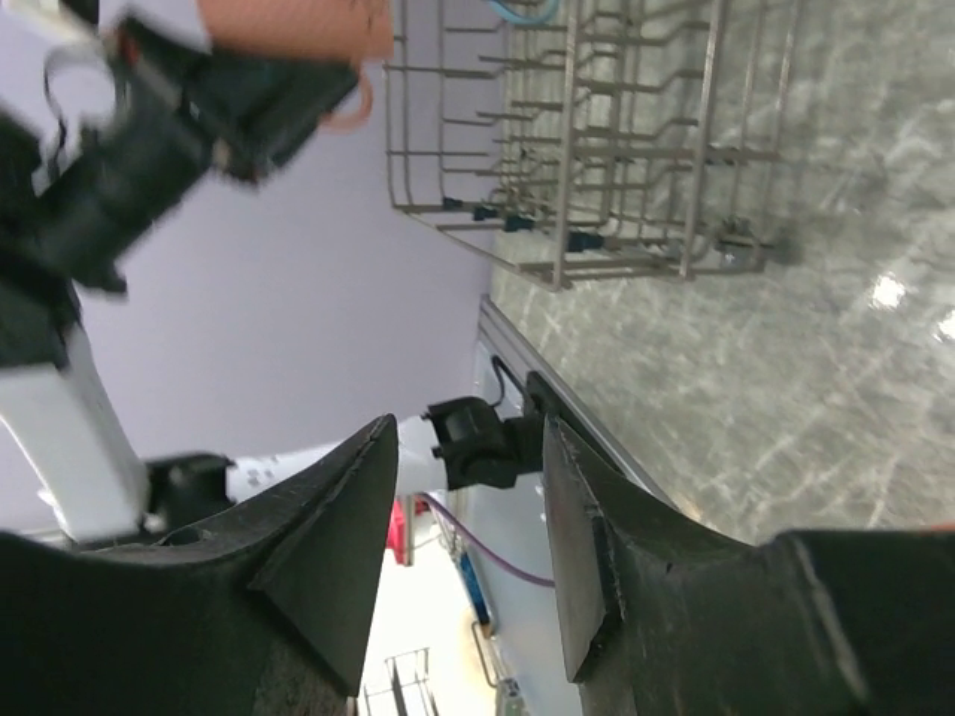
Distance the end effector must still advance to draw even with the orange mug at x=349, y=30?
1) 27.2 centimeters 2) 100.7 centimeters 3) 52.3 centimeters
1) 27.2 centimeters
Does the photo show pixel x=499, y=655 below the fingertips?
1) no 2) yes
2) yes
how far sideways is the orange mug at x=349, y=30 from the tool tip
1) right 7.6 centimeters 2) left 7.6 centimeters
2) left 7.6 centimeters
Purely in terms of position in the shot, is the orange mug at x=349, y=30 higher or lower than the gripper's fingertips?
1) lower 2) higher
2) higher
